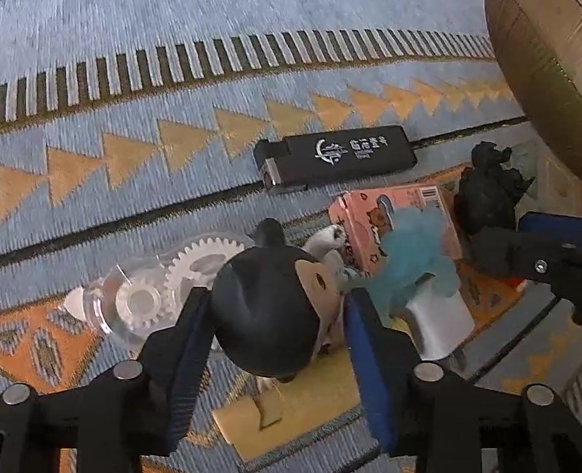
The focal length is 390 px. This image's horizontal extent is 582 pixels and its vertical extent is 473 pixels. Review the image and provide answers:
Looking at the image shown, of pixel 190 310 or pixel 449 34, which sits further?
pixel 449 34

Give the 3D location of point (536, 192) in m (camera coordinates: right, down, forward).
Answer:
(0.178, -0.028, 0.238)

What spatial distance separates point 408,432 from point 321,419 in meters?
0.067

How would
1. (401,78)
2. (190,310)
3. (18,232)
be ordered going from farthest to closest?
1. (401,78)
2. (18,232)
3. (190,310)

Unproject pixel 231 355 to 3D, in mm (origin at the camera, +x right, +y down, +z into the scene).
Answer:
(-17, 35, 107)

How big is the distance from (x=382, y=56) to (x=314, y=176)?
116 millimetres

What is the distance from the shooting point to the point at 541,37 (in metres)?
0.178

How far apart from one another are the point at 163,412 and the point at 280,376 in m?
0.045

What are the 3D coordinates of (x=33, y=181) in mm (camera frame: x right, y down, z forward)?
(-106, -20, 132)

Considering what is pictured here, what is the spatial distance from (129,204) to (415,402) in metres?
0.125

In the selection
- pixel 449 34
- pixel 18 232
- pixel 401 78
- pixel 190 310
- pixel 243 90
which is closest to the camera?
pixel 190 310

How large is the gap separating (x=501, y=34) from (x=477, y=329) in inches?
7.76

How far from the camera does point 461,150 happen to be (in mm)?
220

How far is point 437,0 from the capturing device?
0.278 metres

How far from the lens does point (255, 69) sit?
184 mm

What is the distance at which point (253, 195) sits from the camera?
0.537 ft

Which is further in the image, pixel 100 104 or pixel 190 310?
pixel 100 104

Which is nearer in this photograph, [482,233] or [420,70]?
[482,233]

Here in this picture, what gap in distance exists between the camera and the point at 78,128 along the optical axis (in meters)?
0.145

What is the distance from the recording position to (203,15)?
185 mm

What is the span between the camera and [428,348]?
0.145 meters

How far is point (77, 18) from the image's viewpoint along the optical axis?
15.8 centimetres

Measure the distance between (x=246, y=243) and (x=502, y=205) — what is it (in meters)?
0.131
